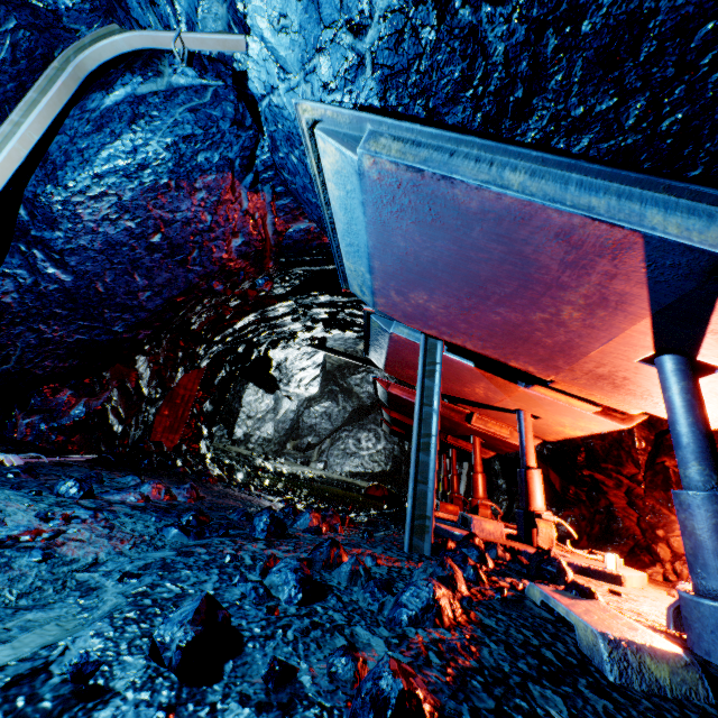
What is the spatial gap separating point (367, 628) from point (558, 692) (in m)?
0.64

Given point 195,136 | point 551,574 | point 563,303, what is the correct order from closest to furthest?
point 563,303, point 551,574, point 195,136

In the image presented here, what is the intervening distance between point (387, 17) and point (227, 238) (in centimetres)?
292

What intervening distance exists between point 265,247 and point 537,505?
14.1 feet

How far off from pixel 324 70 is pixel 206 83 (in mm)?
2132

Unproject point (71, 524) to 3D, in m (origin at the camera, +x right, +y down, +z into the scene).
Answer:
(-1.60, 0.92, 2.00)

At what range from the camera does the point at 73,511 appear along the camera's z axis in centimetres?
205

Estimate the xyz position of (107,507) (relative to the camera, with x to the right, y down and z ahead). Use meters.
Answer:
(-1.75, 1.03, 2.50)

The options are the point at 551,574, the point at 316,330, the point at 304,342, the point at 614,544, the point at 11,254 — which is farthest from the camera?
the point at 304,342

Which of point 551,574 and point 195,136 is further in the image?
point 195,136

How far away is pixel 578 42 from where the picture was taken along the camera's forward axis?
46.9 inches

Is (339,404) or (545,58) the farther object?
(339,404)

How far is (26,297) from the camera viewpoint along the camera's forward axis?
3525 millimetres

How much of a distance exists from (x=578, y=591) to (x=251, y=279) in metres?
4.25

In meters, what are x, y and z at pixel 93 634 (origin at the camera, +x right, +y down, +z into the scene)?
(-0.80, 0.83, 1.09)

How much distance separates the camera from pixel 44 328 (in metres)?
3.78

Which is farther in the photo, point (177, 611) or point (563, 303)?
point (563, 303)

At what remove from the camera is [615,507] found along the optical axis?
617 centimetres

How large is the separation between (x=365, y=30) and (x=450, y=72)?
39 cm

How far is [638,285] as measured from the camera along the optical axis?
5.25 feet

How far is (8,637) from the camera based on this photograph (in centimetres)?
106

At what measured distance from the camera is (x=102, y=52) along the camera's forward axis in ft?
9.90

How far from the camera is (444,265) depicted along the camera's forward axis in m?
2.10
